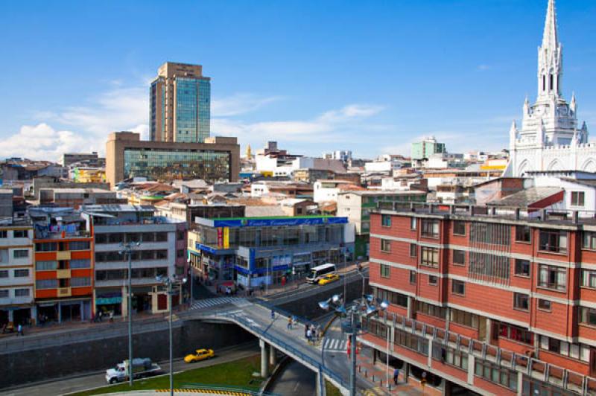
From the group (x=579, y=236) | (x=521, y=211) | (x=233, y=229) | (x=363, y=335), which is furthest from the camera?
(x=233, y=229)

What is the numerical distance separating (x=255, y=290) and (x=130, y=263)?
21.9 meters

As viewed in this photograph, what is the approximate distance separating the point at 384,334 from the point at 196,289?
30.7 m

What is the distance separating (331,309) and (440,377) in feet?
99.4

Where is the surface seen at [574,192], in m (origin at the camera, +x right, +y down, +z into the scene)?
(22.27, -0.45, 42.12)

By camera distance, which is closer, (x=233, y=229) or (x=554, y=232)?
(x=554, y=232)

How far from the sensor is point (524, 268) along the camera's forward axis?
34.9m

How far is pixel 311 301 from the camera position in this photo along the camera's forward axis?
6412cm

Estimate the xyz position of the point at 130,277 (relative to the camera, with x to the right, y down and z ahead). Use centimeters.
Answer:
(-1505, 711, 4691)

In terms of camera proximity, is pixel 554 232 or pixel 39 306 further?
pixel 39 306

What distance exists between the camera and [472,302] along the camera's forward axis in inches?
1497

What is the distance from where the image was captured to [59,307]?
53750 mm

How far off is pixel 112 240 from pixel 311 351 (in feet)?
81.7

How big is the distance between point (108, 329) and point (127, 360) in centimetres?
458

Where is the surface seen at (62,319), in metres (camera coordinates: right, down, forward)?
(-24.47, 12.68, 54.50)

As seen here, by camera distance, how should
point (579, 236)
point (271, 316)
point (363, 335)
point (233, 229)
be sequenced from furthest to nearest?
point (233, 229)
point (271, 316)
point (363, 335)
point (579, 236)

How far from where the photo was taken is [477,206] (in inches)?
1550

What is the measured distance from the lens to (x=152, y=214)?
6297cm

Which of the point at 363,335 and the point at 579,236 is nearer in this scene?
the point at 579,236

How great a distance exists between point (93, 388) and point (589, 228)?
39960 mm

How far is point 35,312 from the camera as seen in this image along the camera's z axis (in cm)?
5294

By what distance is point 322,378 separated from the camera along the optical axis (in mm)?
40344

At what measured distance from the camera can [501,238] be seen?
119 feet
